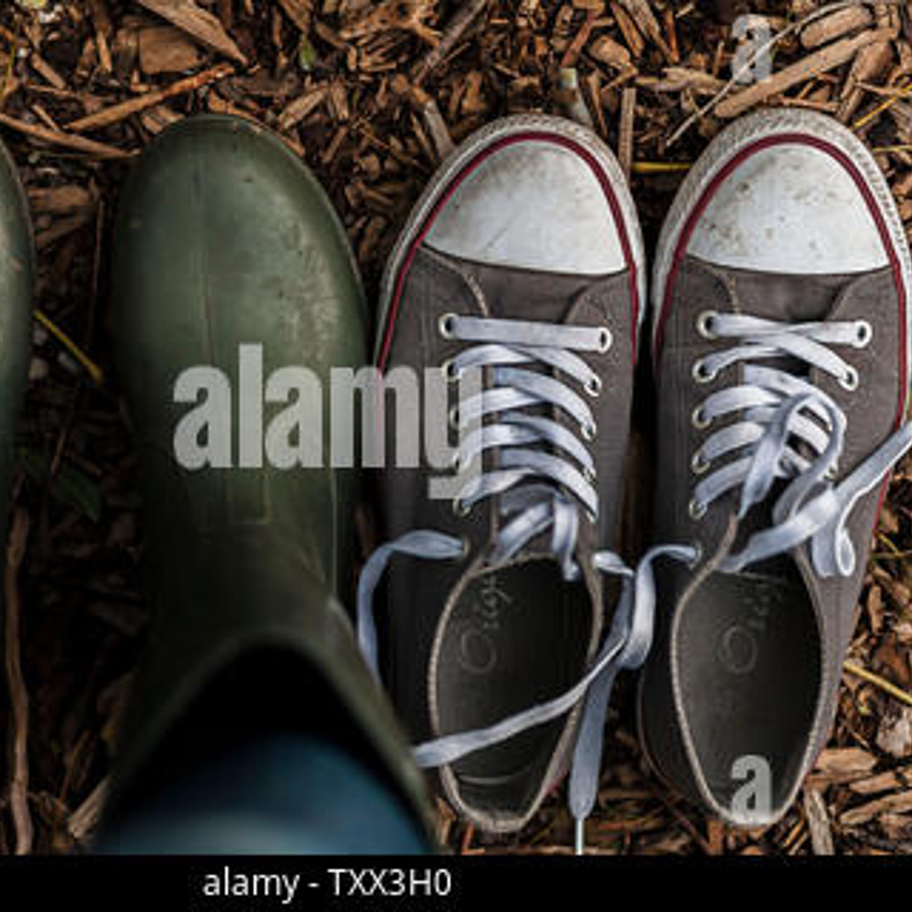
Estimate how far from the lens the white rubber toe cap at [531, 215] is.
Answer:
67 centimeters.
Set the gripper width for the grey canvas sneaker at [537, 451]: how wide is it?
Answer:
9 centimeters.
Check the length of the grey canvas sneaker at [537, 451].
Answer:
28 centimeters.
